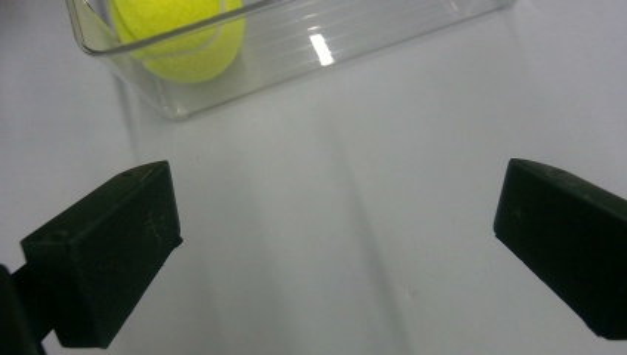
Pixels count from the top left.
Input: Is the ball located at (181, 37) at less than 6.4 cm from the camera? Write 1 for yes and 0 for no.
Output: 0
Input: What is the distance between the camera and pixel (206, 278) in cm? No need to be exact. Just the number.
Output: 19
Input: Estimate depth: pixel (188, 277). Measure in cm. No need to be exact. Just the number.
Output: 19
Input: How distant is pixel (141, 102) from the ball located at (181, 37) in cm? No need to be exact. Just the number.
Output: 9
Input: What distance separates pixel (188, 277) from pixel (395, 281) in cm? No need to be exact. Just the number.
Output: 12
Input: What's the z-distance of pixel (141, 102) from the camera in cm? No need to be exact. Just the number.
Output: 21
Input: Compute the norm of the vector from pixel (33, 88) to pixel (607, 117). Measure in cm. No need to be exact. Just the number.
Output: 38
